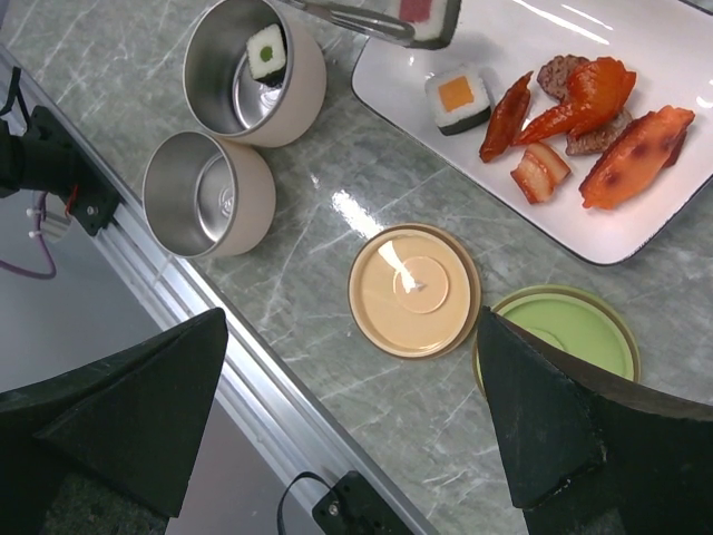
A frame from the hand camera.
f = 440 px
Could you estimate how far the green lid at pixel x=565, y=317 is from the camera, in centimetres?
Maybe 31.4 centimetres.

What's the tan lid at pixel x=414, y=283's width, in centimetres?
Close to 11.1 centimetres.

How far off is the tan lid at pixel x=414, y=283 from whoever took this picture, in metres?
I'd estimate 0.361 metres.

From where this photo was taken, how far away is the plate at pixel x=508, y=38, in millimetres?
318 millimetres.

